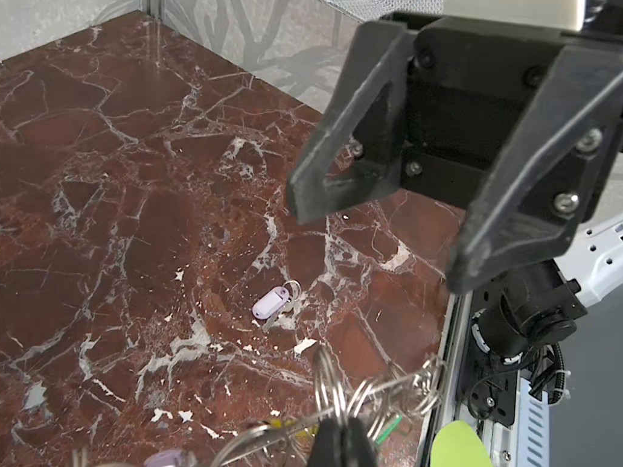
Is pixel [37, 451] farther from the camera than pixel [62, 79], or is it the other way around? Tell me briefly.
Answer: Pixel [62, 79] sits farther back.
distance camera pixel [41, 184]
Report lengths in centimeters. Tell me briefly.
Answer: I'd estimate 49.7 cm.
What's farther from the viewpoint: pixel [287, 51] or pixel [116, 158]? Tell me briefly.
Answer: Pixel [287, 51] is farther.
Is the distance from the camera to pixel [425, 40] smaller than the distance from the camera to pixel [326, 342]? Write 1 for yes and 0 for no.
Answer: 1
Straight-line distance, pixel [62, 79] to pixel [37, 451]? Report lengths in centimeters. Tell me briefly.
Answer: Roughly 47.5 cm in a straight line.
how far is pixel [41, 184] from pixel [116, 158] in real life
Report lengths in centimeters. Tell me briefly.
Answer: Looks like 8.8 cm.
